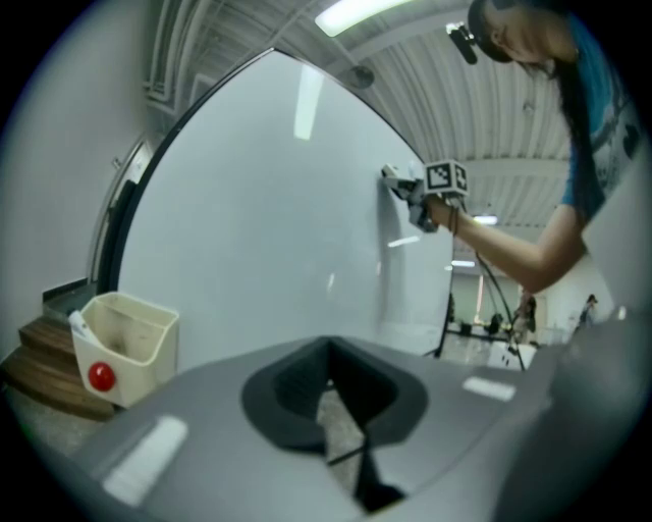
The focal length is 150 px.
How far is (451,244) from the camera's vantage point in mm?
761

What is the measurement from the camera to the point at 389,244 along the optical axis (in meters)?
0.42

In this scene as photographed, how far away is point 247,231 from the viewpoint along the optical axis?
0.768 feet

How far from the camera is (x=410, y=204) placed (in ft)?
1.18

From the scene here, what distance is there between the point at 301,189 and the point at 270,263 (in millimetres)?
156

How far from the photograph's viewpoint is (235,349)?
0.22 metres

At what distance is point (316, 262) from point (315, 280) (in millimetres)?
36

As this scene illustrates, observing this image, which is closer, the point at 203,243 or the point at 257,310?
the point at 203,243

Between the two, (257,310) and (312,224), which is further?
(312,224)

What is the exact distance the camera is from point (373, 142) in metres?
0.41

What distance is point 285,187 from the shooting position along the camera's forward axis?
0.878 ft

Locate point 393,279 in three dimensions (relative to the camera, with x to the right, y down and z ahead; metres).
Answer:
(0.196, 0.057, 0.432)

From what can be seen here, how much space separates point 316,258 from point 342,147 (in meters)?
0.30

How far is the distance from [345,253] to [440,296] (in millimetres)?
635

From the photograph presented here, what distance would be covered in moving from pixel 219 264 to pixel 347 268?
9.88 inches

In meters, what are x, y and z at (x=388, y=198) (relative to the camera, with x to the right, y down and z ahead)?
(0.185, -0.189, 0.428)

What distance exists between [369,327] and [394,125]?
2118 mm

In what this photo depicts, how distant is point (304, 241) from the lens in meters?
0.29

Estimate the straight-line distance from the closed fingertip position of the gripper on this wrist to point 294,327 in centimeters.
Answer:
19.3

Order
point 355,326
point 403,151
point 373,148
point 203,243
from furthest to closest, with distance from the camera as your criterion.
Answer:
point 403,151
point 373,148
point 355,326
point 203,243

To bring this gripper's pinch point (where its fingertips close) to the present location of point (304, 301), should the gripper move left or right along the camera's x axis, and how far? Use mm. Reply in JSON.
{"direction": "left", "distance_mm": 53}

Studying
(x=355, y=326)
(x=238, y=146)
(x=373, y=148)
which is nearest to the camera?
(x=238, y=146)

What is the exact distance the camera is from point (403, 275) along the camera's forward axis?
461mm

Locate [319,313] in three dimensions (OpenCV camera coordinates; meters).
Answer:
(-0.017, 0.108, 0.302)

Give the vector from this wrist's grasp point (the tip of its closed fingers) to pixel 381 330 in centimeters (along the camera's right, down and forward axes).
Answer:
(14.6, 14.9, 29.5)

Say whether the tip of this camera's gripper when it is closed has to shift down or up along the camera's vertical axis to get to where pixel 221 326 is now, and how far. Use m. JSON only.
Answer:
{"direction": "down", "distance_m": 0.054}

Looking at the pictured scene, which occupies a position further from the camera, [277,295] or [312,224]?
[312,224]
